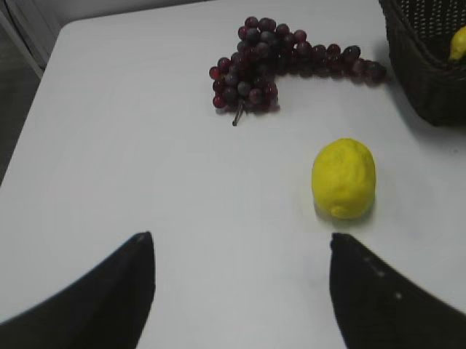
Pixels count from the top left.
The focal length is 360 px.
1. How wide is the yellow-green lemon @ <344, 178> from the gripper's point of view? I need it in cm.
6.0 centimetres.
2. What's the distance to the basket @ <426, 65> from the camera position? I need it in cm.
35.5 centimetres.
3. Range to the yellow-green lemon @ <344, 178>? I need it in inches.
13.0 inches.
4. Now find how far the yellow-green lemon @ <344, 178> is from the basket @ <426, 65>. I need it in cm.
14.3 centimetres.
